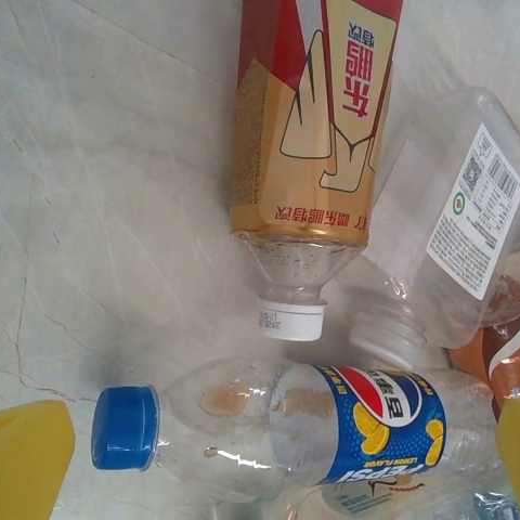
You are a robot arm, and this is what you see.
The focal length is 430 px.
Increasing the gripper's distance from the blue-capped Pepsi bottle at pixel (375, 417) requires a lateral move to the left.
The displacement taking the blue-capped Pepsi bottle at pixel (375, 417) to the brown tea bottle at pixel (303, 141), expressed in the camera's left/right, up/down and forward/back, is 1 inch to the left, 5 inches up and 1 inch back.
